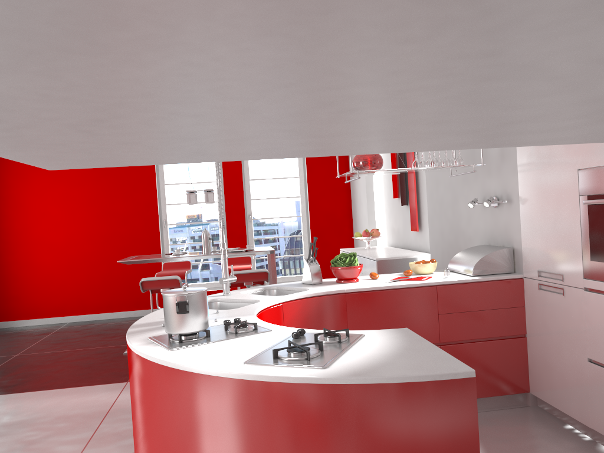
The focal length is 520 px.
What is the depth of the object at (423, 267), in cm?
382.9
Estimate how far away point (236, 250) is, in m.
5.896
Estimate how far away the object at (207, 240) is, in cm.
609.7
